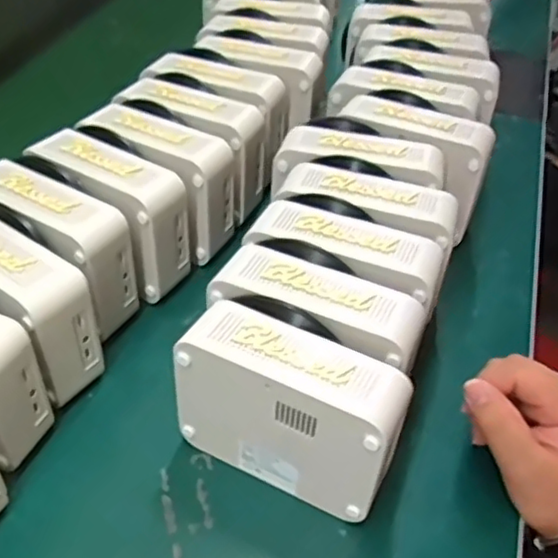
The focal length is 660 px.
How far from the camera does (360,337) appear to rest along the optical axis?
366mm

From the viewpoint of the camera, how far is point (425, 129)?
527mm

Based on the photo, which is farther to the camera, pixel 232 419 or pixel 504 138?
pixel 504 138

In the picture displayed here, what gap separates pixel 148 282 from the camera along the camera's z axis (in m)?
0.491

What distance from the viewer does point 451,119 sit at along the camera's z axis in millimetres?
539

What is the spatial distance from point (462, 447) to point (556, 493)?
0.061 m

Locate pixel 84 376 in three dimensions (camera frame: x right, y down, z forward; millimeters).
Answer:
(-130, 65, 427)

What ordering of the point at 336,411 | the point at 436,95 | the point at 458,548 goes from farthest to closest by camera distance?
the point at 436,95
the point at 458,548
the point at 336,411

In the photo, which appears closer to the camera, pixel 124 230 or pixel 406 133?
pixel 124 230

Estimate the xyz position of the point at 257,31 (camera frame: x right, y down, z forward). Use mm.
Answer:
(-21, -236, 652)

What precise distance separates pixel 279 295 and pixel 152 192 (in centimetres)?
13.4

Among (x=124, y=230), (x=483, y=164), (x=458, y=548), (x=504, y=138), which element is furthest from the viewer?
(x=504, y=138)

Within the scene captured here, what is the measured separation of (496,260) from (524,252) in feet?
0.093

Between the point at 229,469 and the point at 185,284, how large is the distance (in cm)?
17.7

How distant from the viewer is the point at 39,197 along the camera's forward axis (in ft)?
1.430

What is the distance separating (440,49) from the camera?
64.1cm

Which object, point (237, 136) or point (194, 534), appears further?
point (237, 136)

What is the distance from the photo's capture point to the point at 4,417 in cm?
36.1

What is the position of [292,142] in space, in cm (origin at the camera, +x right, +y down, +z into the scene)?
(1.0, -10.2, 50.4)

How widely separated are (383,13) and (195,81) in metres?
0.241

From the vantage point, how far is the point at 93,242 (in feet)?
1.377

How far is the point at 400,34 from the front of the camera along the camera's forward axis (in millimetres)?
657

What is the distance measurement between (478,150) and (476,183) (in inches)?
1.00
